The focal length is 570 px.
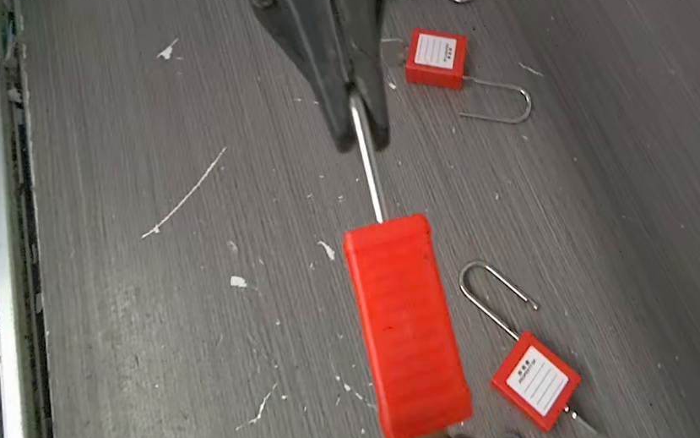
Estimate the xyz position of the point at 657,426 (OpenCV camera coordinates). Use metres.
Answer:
(0.201, 0.129, 0.349)

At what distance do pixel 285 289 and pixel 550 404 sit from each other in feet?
0.618

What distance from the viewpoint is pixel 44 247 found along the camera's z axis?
44.5 cm

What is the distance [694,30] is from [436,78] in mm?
246

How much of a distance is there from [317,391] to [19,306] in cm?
20.0

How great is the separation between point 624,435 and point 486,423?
0.090m

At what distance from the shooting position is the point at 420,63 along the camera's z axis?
439mm

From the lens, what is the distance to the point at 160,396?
1.313 ft

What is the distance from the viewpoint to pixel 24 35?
51.1cm

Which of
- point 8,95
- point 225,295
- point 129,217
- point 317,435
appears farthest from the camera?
point 8,95

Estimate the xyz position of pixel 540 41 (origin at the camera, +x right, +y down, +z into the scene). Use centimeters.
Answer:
(16.4, -14.4, 45.9)

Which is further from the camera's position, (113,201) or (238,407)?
(113,201)

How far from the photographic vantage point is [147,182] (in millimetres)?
454

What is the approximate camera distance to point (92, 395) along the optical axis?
0.407 meters

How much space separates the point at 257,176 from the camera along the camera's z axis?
445 mm

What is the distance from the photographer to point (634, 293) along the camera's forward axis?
1.242ft

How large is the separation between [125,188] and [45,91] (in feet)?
0.344

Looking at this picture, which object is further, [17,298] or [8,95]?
[8,95]

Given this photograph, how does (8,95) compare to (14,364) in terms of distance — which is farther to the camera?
(8,95)

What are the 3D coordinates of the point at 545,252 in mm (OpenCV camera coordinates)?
(142, 24, 397)

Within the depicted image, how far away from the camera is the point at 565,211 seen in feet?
1.331

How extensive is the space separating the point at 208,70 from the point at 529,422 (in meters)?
0.346

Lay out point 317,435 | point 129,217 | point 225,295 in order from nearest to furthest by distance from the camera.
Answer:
point 317,435
point 225,295
point 129,217
